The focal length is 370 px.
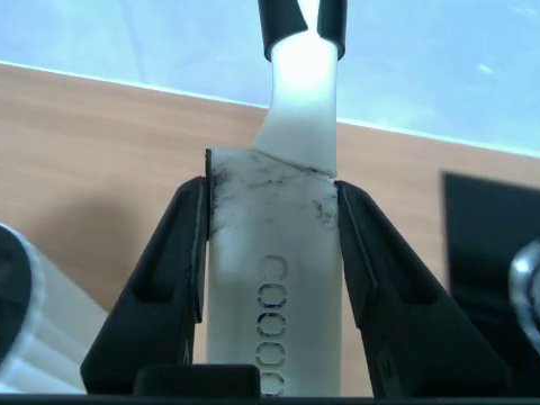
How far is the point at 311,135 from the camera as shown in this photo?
0.121 m

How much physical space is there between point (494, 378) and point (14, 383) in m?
0.228

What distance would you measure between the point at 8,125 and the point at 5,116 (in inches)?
1.16

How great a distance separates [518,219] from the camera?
1.694ft

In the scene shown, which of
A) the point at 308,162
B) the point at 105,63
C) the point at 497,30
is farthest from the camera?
the point at 105,63

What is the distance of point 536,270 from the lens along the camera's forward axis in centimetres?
46.5

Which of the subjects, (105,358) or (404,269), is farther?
(404,269)

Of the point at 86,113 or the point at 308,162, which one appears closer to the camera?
the point at 308,162

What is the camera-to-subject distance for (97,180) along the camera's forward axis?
526 millimetres

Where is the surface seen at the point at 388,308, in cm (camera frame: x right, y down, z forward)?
(2.6, 2.3, 8.2)

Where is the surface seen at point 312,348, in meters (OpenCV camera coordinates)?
(0.013, 0.044, 0.113)

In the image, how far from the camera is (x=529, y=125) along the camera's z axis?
53.2 centimetres

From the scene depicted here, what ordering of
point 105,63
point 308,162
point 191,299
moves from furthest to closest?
point 105,63 > point 308,162 > point 191,299

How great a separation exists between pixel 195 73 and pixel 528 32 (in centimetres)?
44.7

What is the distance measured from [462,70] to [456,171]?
14.8 centimetres

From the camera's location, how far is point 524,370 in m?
0.395

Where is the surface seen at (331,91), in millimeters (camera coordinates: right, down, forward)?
(21, -38, 128)

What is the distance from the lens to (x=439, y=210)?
52.1 cm

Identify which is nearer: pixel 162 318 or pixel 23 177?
pixel 162 318

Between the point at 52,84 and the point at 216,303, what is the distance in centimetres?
72.5

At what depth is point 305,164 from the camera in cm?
11.8

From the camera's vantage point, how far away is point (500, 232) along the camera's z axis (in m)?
0.504

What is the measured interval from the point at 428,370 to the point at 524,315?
455 mm
